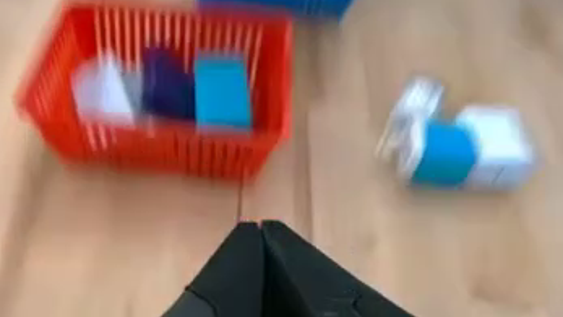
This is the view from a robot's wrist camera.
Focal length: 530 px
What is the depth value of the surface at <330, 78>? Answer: Approximately 15.9 inches
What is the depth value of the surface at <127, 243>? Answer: Approximately 11.5 inches
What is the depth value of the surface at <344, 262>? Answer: Approximately 12.1 inches
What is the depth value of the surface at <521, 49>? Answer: Approximately 18.2 inches
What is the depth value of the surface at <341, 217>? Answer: Approximately 12.9 inches
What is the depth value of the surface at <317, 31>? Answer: Approximately 17.3 inches
